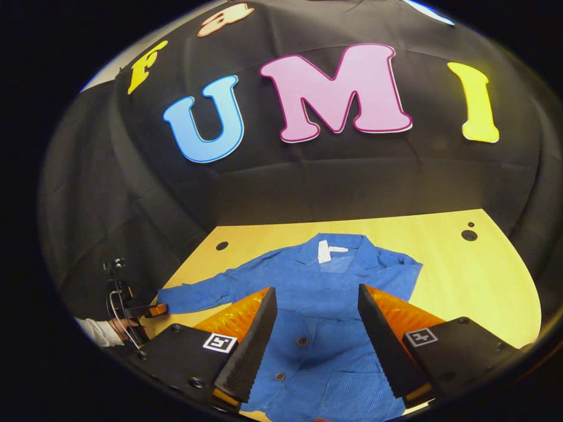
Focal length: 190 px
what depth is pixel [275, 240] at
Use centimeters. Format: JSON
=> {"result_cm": 63.3}
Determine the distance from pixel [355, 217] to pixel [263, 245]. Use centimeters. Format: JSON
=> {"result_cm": 32.8}
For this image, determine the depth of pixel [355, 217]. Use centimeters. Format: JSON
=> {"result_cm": 59.3}
